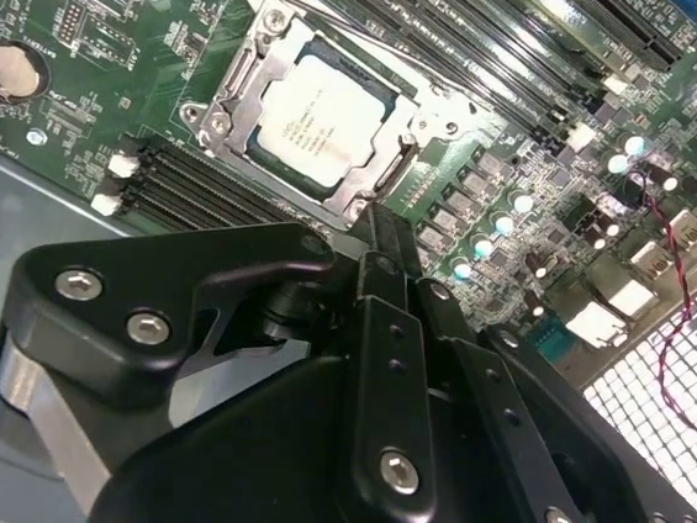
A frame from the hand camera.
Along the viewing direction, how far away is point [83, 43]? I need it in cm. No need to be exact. about 19 cm
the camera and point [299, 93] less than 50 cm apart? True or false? true
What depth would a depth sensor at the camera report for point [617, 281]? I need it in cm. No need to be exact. about 22 cm
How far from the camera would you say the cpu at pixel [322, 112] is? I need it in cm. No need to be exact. about 20 cm
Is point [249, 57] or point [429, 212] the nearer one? point [249, 57]
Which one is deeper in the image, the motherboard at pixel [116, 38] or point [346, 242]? the motherboard at pixel [116, 38]
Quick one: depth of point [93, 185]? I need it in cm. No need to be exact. about 22 cm
